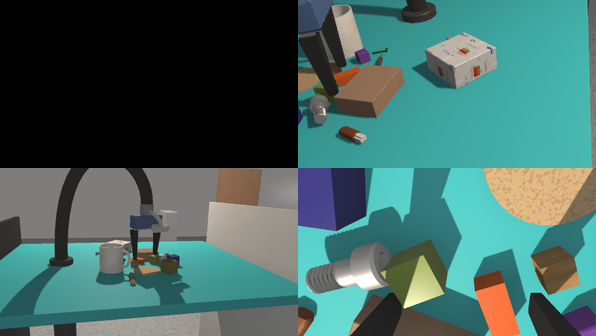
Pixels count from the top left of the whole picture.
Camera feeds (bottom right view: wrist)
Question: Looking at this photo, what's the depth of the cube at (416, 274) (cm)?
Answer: 12.9

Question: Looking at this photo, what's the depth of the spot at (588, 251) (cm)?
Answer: 14.5

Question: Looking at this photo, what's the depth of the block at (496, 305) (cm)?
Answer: 14.7

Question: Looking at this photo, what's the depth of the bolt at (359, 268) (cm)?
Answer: 13.0

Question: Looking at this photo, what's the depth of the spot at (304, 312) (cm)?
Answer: 17.9

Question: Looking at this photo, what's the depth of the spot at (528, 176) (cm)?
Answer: 12.6

